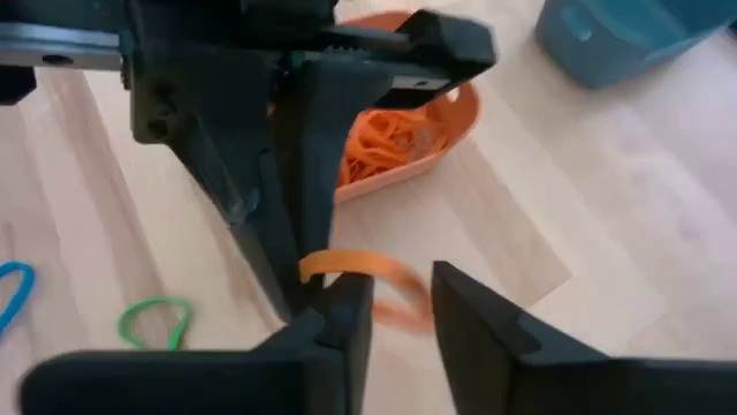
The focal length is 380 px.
nearer jaws the orange basket at (451,111) vs the dark teal basket at (607,38)	orange basket
